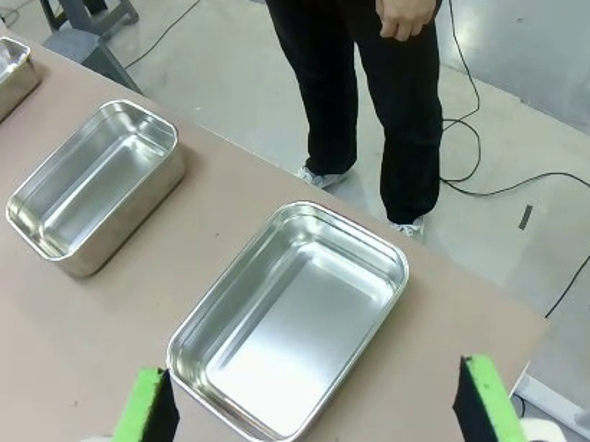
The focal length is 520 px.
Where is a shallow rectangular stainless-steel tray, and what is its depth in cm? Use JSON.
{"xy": [279, 330], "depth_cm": 43.8}
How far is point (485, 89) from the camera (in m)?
1.634
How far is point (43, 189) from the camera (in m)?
0.529
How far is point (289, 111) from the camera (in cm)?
173.8
